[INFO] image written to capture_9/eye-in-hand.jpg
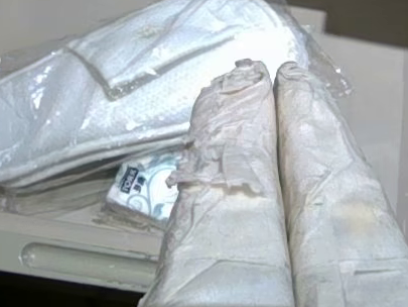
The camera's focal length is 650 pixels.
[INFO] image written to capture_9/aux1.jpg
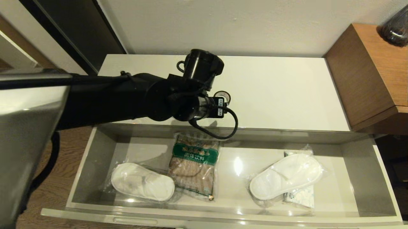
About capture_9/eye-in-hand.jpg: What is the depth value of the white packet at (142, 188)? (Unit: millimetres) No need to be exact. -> 471
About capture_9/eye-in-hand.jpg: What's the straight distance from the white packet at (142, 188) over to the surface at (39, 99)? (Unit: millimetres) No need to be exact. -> 101
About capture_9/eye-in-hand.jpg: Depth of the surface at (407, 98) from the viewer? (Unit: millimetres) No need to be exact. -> 536
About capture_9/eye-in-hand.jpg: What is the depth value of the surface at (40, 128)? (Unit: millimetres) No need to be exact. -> 472
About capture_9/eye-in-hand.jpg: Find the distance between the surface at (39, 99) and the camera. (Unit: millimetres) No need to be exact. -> 481
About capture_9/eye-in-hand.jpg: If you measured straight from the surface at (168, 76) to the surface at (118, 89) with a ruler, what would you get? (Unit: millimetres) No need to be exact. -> 37
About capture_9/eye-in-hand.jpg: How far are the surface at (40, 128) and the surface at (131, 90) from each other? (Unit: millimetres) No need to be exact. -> 74
